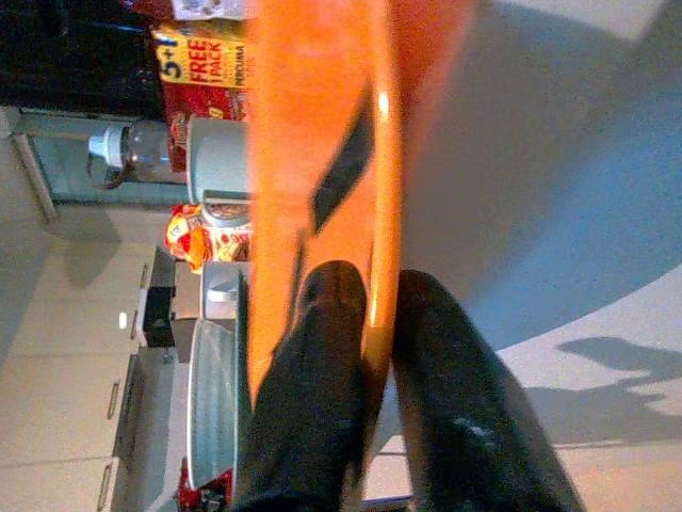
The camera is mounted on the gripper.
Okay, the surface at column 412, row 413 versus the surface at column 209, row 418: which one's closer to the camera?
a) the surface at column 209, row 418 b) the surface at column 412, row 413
b
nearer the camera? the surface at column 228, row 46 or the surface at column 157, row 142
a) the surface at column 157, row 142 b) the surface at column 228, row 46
b
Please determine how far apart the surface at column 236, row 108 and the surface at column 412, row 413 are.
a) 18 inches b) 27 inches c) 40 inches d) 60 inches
a
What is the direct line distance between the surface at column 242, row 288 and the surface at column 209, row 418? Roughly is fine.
5 inches.
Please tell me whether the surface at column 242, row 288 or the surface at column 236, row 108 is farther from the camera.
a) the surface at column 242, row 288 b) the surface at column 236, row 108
b
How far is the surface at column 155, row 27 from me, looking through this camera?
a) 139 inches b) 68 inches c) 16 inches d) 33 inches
c
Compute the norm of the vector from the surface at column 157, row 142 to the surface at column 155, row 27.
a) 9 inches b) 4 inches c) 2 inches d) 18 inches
a
